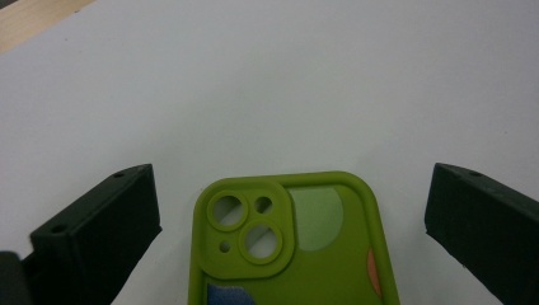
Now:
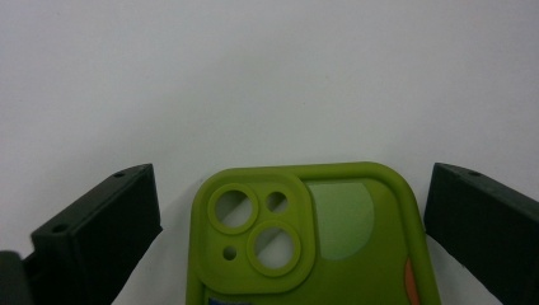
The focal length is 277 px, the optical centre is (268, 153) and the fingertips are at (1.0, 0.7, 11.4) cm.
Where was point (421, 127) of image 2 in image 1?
[388, 141]
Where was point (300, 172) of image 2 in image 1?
[283, 180]
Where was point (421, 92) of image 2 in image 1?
[391, 110]
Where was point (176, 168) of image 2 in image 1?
[180, 178]
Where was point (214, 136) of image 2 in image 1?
[212, 151]
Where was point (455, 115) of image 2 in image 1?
[419, 128]
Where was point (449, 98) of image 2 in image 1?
[415, 114]
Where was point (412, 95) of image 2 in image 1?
[383, 113]
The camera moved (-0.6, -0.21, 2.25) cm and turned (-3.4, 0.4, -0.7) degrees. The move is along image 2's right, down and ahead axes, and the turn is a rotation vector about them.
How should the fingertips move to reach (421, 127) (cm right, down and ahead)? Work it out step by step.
Match in image 1: (388, 141)
Lens distortion: small
Corrected for the turn = (388, 141) rotated by (3.4, -0.4, 0.7) degrees = (386, 126)
Disparity in x = 386 - 421 = -35 px
Pixels from centre = 386 - 268 = 118 px
Depth = (focal length × move right - pixels from centre × move ahead) / disparity = (277 × (-0.6) - 118 × 2.25) / (-35) = (-166.2 - 265.5) / (-35) = -431.7 / (-35) = 12.3 cm
Right of the camera = (x - centre x) × depth / focal length = (421 - 268) × 12.3 / 277 = 6.8 cm
Down from the camera = (y - centre y) × depth / focal length = (127 - 153) × 12.3 / 277 = -1.2 cm
From the fingertips = (right, down, depth) - fingertips = (6.8, -1.2, 12.3) - (1.0, 0.7, 11.4) = (5.8, -1.9, 0.9) cm
Between the fingers? no
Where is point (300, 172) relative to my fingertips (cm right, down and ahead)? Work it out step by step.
Match in image 1: (283, 180)
Lens distortion: small
Corrected for the turn = (283, 180) rotated by (3.4, -0.4, 0.7) degrees = (281, 164)
Disparity in x = 281 - 300 = -19 px
Pixels from centre = 281 - 268 = 13 px
Depth = (focal length × move right - pixels from centre × move ahead) / disparity = (277 × (-0.6) - 13 × 2.25) / (-19) = (-166.2 - 29.25) / (-19) = -195.45 / (-19) = 10.3 cm
Right of the camera = (x - centre x) × depth / focal length = (300 - 268) × 10.3 / 277 = 1.2 cm
Down from the camera = (y - centre y) × depth / focal length = (172 - 153) × 10.3 / 277 = 0.7 cm
From the fingertips = (right, down, depth) - fingertips = (1.2, 0.7, 10.3) - (1.0, 0.7, 11.4) = (0.2, 0.0, -1.1) cm
Between the fingers? yes
